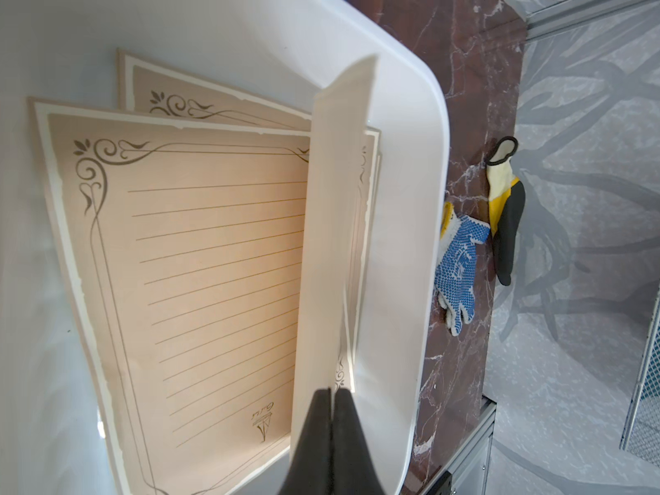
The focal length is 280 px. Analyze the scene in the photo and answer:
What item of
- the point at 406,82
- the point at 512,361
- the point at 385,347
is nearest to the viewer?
the point at 406,82

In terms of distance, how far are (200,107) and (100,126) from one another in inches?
1.97

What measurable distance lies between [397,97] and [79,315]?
0.24 meters

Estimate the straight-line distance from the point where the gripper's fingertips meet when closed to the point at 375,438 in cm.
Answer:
24.2

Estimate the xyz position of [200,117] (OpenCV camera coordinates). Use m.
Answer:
(-0.076, -0.072, 0.164)

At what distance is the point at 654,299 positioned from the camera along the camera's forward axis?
17.08 inches

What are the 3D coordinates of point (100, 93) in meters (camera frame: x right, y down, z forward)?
(-0.114, -0.072, 0.138)

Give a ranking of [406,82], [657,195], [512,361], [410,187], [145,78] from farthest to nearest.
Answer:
[512,361] → [657,195] → [410,187] → [406,82] → [145,78]

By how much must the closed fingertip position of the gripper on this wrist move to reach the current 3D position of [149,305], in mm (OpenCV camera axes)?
(-107, -18, 68)

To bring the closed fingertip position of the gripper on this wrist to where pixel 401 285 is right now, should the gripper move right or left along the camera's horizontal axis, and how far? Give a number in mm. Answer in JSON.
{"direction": "right", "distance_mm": 66}

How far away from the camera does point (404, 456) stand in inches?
10.47

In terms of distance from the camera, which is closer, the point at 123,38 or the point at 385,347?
the point at 123,38

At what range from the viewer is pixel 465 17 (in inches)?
12.94

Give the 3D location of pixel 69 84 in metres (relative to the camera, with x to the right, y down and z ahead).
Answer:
(-0.122, -0.071, 0.131)

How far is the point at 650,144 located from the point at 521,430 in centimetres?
56.8

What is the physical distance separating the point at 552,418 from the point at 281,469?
606mm

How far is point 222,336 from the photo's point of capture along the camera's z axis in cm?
19.5

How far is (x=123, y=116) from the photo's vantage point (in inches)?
5.59

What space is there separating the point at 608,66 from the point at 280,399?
0.66 m

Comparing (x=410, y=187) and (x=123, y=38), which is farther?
(x=410, y=187)

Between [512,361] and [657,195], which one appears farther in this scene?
[512,361]

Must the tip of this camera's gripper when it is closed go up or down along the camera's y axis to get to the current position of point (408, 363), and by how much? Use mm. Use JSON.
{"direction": "down", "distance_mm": 51}

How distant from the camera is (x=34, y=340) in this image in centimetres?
13.4

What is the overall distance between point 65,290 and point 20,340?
0.085 feet

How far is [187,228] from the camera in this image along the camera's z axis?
169 mm

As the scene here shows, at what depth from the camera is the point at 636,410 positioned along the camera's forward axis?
0.39m

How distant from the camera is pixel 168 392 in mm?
178
